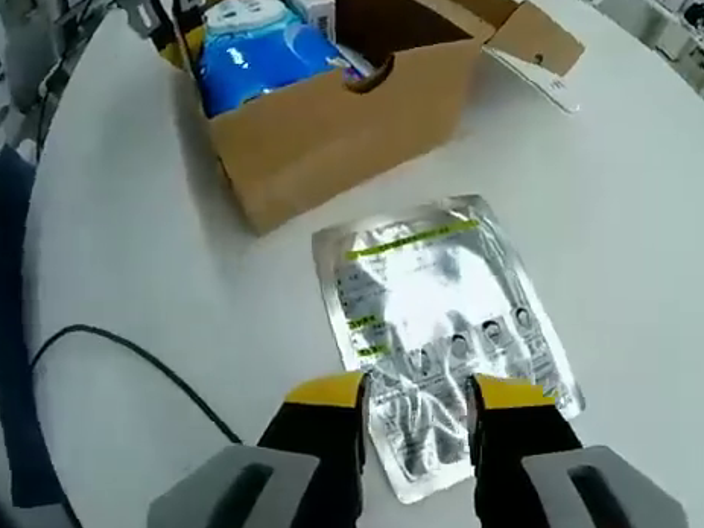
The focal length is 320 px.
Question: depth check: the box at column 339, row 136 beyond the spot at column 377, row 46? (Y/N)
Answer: N

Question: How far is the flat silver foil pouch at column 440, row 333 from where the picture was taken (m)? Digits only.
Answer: 0.166

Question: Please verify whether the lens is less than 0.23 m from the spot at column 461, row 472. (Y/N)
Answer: Y

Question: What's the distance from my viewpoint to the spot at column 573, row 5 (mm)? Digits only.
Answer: 439

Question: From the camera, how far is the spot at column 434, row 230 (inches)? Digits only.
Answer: 7.5

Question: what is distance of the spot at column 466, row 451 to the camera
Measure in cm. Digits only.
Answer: 14.0

